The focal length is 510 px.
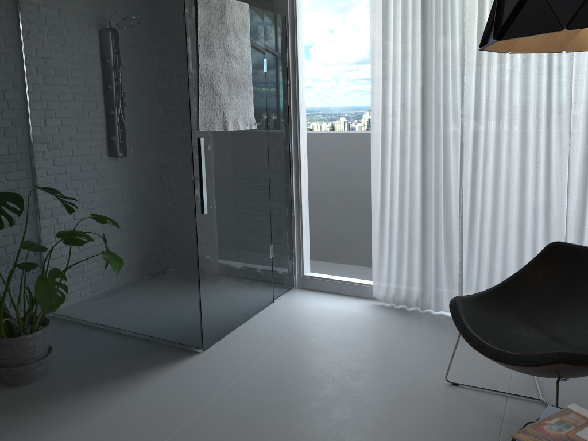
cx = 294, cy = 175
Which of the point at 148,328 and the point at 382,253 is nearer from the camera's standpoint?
the point at 148,328

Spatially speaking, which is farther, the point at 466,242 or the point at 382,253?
the point at 382,253

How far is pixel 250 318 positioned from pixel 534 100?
2.30 meters

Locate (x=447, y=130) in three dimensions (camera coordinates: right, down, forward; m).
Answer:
(0.99, -0.29, 3.28)

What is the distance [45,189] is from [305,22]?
2.16 m

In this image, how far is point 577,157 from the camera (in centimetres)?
299

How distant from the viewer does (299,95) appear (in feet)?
12.6

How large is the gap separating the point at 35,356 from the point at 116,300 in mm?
638

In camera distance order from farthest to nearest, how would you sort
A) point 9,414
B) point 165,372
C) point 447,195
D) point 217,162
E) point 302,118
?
point 302,118, point 447,195, point 217,162, point 165,372, point 9,414

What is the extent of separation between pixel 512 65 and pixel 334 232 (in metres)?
1.71

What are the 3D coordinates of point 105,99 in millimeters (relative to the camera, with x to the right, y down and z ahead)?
(-1154, -464, 3113)

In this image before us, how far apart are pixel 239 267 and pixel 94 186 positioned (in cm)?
107

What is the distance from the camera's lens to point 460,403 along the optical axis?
242 centimetres

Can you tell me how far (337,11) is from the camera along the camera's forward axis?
3.66m

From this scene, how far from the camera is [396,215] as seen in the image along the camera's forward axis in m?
3.56

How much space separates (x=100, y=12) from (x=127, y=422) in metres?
2.26

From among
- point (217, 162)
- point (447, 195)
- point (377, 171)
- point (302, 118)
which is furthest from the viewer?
point (302, 118)

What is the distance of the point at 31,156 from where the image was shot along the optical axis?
3.51m

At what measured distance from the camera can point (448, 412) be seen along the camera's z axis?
2.35m

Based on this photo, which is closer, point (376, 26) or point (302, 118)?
point (376, 26)

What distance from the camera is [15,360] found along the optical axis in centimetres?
267

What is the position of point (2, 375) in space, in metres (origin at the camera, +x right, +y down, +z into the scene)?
(-1.54, 1.05, 2.67)

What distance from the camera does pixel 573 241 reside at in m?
3.05
